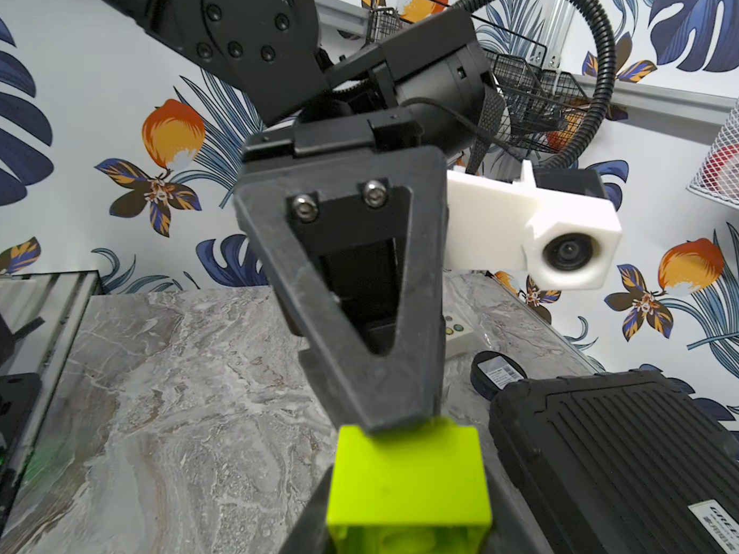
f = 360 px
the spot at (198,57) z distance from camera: 17 cm
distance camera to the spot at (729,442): 37 cm
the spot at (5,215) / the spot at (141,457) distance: 37 cm
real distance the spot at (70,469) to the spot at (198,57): 35 cm
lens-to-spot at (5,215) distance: 52 cm
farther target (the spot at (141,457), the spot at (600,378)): the spot at (600,378)
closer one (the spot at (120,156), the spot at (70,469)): the spot at (70,469)
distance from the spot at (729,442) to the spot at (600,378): 15 cm
